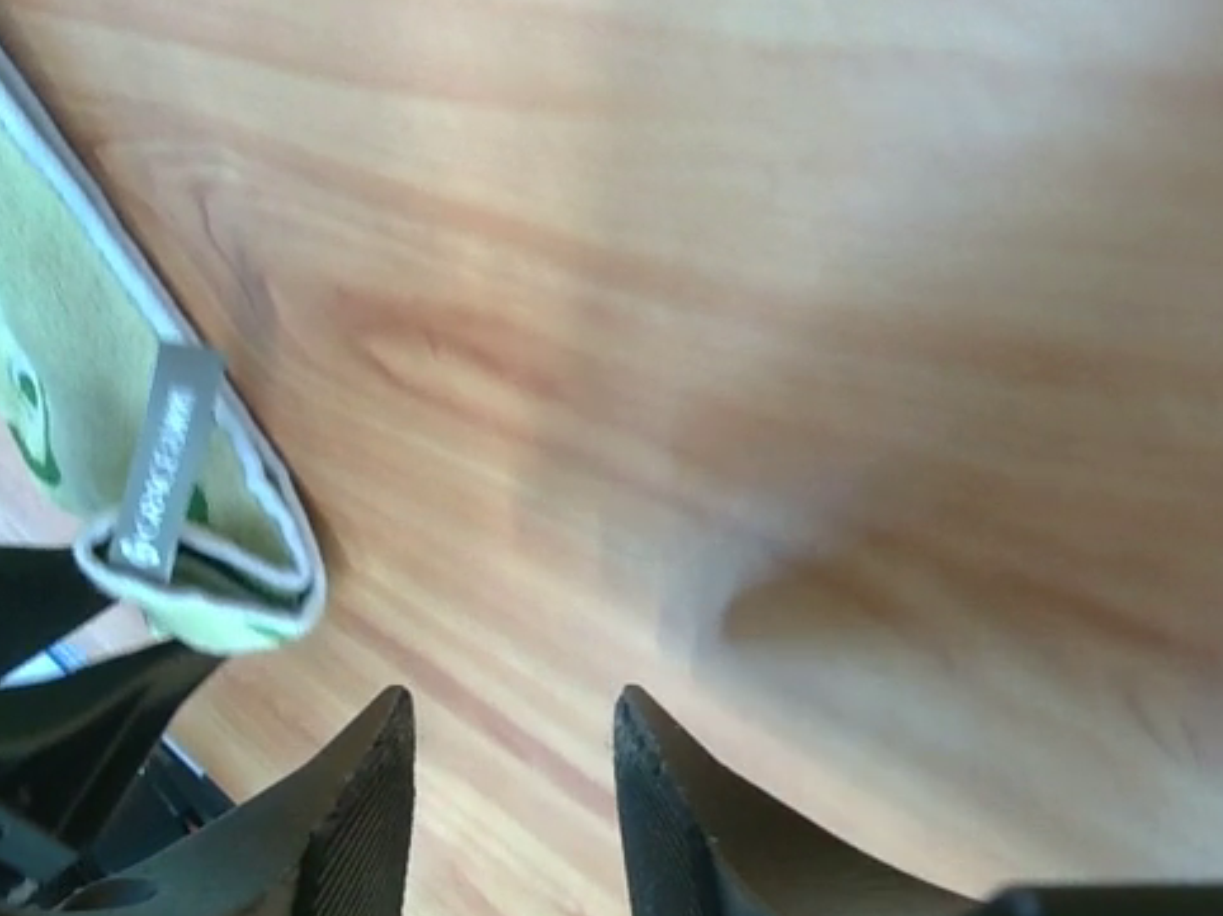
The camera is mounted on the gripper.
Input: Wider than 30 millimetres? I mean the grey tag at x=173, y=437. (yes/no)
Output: no
